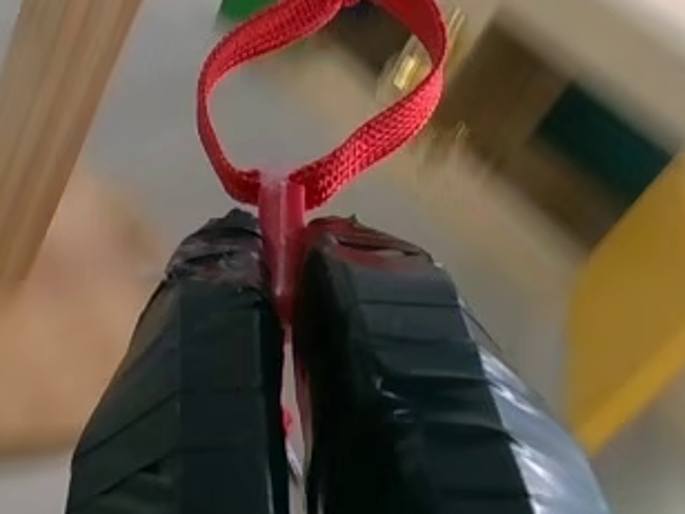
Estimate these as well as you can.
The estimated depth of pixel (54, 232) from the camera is 10.9 in.
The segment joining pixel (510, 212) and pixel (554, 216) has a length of 0.7 in.
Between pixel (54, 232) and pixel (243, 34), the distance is 7.2 in.
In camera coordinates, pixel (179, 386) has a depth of 2.5 in.
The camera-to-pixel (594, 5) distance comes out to 14.1 in.
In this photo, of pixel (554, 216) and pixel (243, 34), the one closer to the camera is pixel (243, 34).
